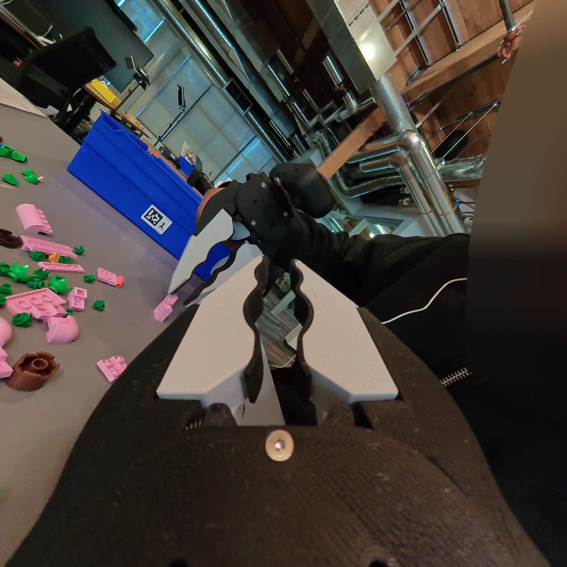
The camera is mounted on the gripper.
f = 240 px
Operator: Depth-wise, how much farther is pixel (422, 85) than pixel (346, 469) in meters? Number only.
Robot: 2.33
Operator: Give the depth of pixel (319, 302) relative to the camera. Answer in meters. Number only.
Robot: 0.10
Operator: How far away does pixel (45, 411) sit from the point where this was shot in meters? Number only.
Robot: 0.12
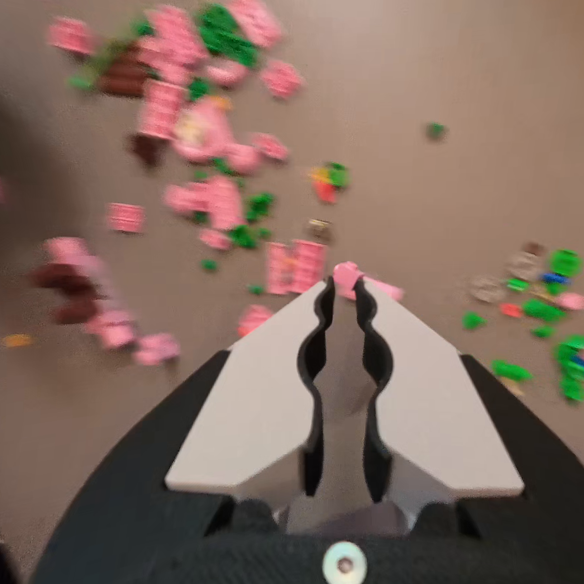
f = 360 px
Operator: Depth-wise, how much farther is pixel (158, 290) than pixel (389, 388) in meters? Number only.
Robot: 0.18
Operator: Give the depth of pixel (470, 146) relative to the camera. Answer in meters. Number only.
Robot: 0.21
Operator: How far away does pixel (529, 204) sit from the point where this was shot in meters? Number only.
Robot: 0.20
